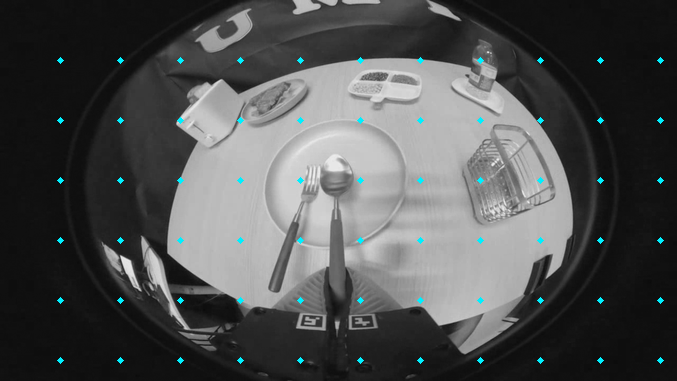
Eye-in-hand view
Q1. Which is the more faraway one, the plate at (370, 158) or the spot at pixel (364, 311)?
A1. It's the plate at (370, 158).

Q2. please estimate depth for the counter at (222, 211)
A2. I'd estimate 10.7 inches.

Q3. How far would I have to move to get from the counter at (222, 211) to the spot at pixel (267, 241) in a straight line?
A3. Somewhere around 5.5 inches.

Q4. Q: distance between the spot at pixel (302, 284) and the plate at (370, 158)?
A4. Approximately 7.9 inches.

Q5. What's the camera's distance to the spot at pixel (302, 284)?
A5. About 4.1 inches.

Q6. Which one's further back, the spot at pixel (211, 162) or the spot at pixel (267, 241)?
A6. The more distant is the spot at pixel (211, 162).

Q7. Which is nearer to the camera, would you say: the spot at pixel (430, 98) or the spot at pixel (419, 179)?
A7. The spot at pixel (419, 179) is in front.

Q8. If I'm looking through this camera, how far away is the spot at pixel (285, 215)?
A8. 9.0 inches or so.

